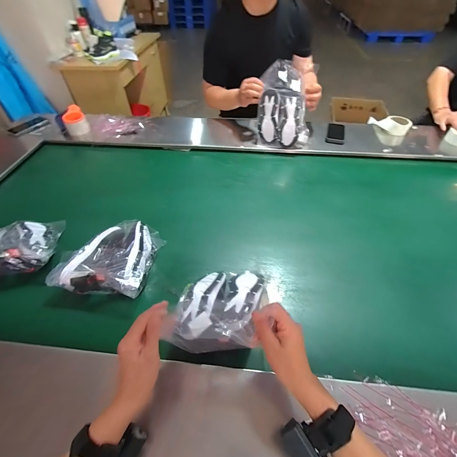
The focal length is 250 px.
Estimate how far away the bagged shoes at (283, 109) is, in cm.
93.2
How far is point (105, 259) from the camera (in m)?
0.583
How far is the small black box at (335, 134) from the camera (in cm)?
102.6
